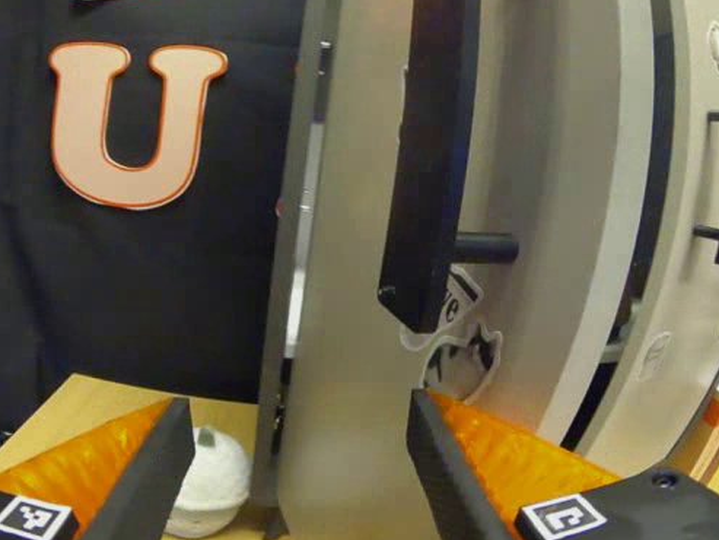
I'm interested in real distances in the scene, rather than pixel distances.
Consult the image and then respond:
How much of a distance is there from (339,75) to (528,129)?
0.22 meters

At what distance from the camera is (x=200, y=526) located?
43.6 centimetres

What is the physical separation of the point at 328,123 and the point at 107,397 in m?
0.74

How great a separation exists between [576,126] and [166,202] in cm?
72.9

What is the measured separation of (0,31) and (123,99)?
321 mm

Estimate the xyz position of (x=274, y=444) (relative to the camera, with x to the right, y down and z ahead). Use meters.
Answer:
(-0.077, 0.201, 0.434)

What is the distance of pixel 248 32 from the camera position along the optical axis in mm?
652

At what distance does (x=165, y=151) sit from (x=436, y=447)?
2.378 ft

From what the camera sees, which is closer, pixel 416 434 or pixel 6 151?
pixel 416 434

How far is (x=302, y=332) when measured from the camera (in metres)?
0.38

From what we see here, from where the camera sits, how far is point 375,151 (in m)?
0.25

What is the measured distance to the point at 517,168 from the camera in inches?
5.53

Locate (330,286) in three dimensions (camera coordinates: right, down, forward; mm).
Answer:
(-20, 13, 319)

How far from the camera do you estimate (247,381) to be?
875 mm

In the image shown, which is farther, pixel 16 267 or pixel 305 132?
pixel 16 267

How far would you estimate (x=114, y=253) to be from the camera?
0.74m

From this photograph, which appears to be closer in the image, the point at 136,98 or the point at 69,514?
the point at 69,514

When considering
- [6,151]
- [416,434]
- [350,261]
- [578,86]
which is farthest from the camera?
[6,151]

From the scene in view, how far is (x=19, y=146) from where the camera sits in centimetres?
65.3

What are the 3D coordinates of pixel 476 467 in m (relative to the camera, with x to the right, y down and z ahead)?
(0.030, 0.057, 0.105)

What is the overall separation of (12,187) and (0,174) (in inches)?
1.48

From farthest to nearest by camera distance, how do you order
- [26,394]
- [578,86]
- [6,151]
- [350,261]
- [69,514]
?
[26,394] → [6,151] → [350,261] → [578,86] → [69,514]

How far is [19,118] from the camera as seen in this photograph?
0.64 meters
